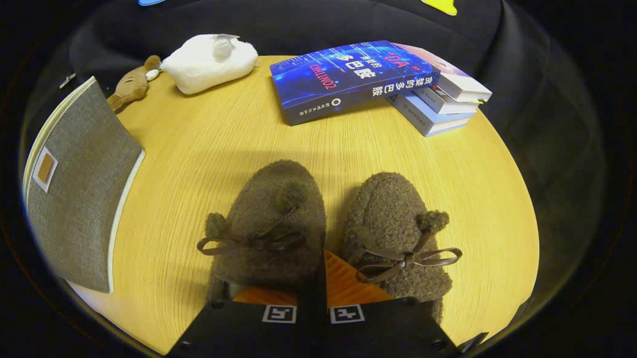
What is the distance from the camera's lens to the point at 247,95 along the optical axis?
32.0 centimetres

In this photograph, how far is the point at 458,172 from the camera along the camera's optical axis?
0.830 feet

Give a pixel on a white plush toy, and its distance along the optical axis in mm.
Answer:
[209,65], 262 mm

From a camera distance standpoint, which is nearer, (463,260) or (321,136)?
(463,260)

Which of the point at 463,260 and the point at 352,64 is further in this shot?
the point at 352,64

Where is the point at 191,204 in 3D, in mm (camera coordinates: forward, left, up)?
(199, 148, -36)

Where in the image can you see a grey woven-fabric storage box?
(81, 189)

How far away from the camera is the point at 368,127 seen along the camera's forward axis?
0.288 metres

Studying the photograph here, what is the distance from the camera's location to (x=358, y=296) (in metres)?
0.085

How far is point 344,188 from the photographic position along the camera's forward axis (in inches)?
8.92

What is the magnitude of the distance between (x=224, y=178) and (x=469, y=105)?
1.427 feet

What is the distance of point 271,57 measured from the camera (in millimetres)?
441

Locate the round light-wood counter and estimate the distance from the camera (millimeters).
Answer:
(194, 146), 246 millimeters

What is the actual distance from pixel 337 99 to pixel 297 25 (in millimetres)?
415

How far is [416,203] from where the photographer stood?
0.502 ft

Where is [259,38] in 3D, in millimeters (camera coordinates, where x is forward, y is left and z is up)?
(433, 174, 478)

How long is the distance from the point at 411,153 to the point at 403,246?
0.186 metres

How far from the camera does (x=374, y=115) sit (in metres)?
0.307

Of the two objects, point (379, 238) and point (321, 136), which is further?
point (321, 136)

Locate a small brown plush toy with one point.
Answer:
(133, 88)

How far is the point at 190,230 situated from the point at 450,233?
303 millimetres
